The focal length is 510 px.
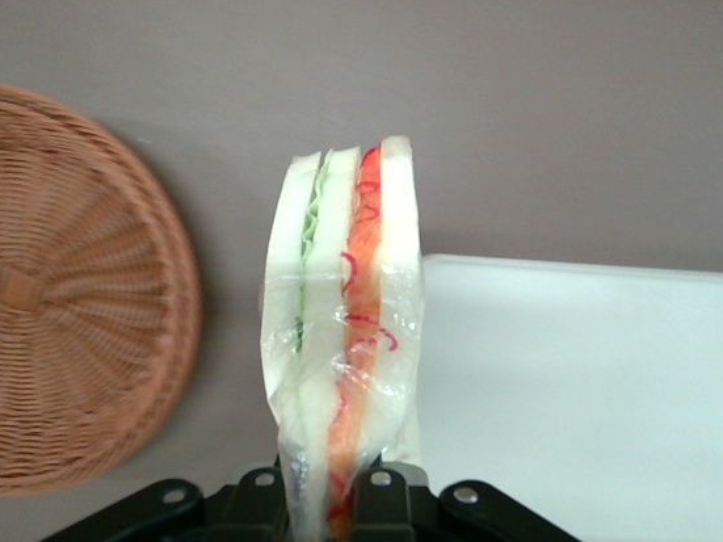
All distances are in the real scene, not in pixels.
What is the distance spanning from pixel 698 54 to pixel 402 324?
1.328 ft

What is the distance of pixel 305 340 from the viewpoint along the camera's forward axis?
0.15 meters

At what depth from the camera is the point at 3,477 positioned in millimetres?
383

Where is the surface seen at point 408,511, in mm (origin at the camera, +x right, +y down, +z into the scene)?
(10, 50, 105)

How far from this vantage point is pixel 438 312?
41.9 cm

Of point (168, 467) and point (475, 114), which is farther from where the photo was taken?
point (168, 467)

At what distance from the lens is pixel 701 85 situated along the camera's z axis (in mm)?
401

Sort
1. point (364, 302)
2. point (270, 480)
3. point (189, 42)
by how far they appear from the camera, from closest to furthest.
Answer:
point (270, 480) < point (364, 302) < point (189, 42)

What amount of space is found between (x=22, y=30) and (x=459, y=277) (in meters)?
0.39

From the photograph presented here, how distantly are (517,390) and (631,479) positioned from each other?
5.31 inches

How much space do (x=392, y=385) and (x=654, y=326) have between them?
36.9 cm

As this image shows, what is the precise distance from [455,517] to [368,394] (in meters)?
0.04

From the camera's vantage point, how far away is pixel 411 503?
113 mm

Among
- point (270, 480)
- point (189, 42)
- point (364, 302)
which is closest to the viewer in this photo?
point (270, 480)

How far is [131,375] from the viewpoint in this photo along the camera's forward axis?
1.332ft

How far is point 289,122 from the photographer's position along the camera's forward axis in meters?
0.40

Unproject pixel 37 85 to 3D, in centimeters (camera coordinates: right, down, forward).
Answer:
(-24.8, -14.2, 39.6)

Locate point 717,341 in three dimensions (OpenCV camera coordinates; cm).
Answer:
(30.6, 6.1, 42.5)

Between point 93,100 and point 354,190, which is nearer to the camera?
point 354,190

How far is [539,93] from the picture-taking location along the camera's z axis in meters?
0.40

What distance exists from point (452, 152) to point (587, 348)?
20.0 centimetres

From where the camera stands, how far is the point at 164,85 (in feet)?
1.30
